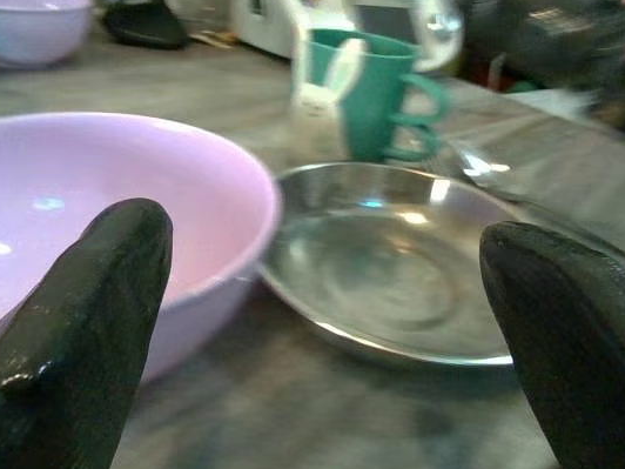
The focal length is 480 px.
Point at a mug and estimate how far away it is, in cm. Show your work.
Pixel: (354, 78)
Opposite edges: (293, 94), (447, 98)
Span in the image = √((447 - 293)² + (98 - 94)²) = 154 px
Actual span ≈ 9.8 cm
Depth = focal length × actual span / span in the image = 480 × 9.8 / 154 = 30.5 cm
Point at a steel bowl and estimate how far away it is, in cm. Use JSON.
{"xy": [373, 255], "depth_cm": 26.1}
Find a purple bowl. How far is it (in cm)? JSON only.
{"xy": [12, 187], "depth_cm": 19.7}
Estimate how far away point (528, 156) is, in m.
0.445
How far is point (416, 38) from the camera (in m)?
0.611
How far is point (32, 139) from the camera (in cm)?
20.2
